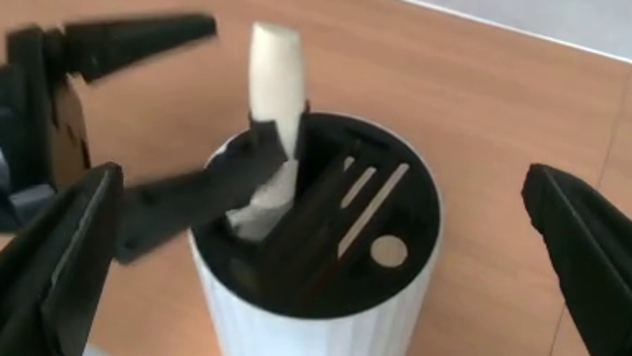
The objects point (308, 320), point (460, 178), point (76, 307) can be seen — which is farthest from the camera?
point (460, 178)

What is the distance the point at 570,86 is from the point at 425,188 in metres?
0.421

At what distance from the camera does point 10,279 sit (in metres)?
0.091

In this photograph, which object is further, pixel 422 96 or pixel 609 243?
pixel 422 96

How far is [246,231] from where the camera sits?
1.062 feet

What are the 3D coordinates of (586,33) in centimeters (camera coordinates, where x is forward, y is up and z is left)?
(67.5, 17.5, -32.8)

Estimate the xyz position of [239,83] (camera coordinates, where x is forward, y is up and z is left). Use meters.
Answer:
(0.721, 0.126, 0.104)

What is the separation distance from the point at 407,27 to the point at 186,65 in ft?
1.017

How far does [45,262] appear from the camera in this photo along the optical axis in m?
0.096

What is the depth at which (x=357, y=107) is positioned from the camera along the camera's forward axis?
26.90 inches

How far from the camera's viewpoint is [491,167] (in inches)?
24.04

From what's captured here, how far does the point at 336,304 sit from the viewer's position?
297 millimetres

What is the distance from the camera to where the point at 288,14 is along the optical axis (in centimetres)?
79.0

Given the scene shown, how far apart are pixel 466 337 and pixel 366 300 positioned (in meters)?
0.223

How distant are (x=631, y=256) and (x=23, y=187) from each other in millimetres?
225

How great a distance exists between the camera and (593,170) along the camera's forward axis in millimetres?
605

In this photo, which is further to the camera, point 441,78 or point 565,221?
point 441,78
